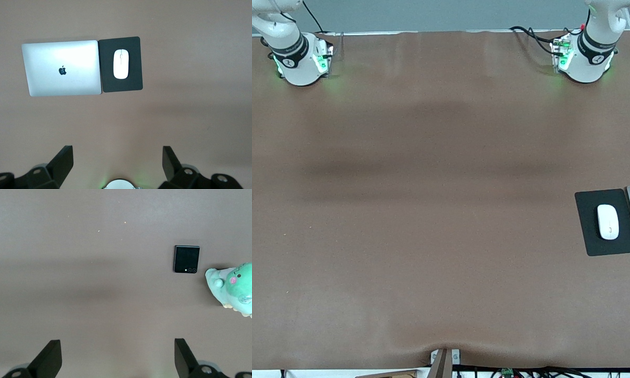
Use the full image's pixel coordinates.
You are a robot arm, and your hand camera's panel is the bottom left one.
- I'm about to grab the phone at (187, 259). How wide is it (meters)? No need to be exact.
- 0.08m
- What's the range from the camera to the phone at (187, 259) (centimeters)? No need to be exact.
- 59cm
